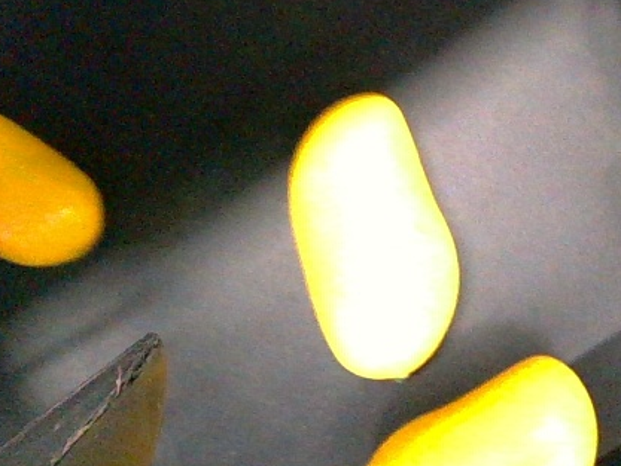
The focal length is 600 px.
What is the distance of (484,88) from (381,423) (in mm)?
162

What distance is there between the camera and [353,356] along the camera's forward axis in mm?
235

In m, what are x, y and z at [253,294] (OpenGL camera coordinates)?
(-0.026, -0.029, -0.285)

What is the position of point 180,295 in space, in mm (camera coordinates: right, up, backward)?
(-62, -30, -293)

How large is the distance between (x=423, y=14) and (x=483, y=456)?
0.20 metres

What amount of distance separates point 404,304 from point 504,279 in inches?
2.34

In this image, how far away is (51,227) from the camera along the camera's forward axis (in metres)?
0.27

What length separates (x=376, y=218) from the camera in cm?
23.5

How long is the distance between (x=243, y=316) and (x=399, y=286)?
0.09m

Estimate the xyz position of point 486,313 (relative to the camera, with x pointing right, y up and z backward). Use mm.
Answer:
(79, -36, -260)

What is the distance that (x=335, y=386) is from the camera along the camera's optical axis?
0.27 metres

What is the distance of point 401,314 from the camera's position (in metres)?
0.23

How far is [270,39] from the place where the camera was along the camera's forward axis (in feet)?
1.00

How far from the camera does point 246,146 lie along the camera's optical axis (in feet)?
0.97

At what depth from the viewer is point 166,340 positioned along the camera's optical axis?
29.2 centimetres

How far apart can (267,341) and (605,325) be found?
152mm

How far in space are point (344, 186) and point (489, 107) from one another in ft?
0.28

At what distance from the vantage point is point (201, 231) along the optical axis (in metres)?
0.29
